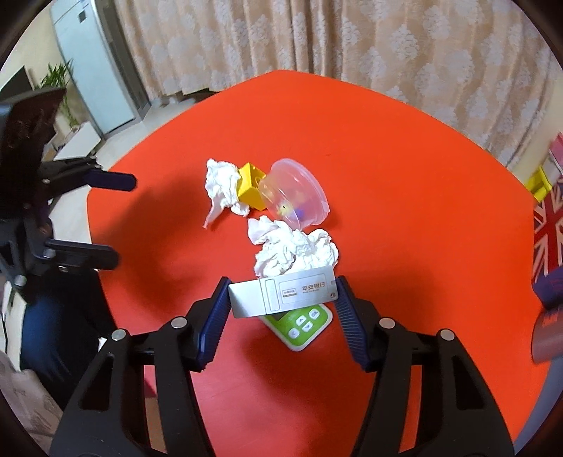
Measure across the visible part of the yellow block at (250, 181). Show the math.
Physical span ≈ 4.1 cm
Edges: (250, 163), (251, 208)
Span in the image = √((251 − 250)² + (208 − 163)²) = 45 px
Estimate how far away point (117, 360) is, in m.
0.047
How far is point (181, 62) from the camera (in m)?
1.043
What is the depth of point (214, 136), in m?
0.281
